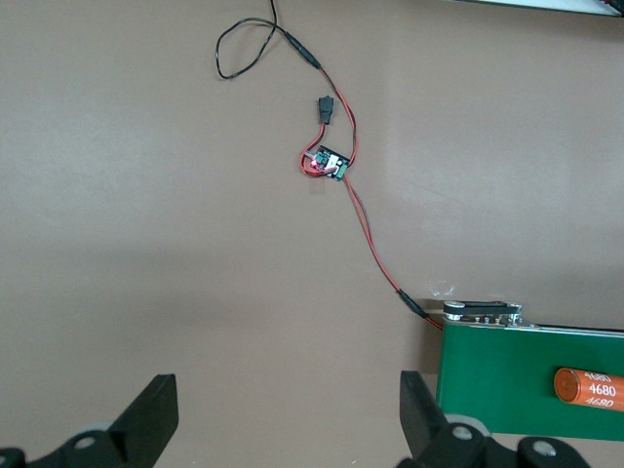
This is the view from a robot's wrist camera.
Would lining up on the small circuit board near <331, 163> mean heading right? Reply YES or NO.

YES

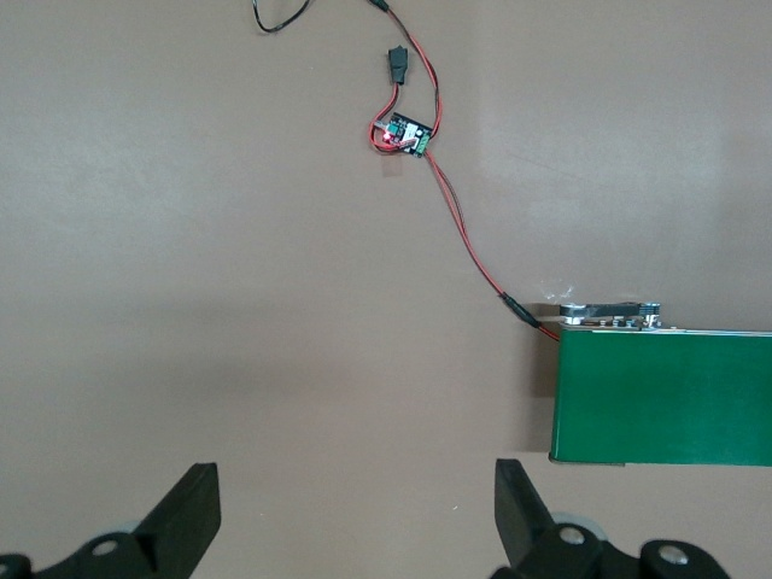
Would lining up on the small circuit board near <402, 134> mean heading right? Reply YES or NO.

YES

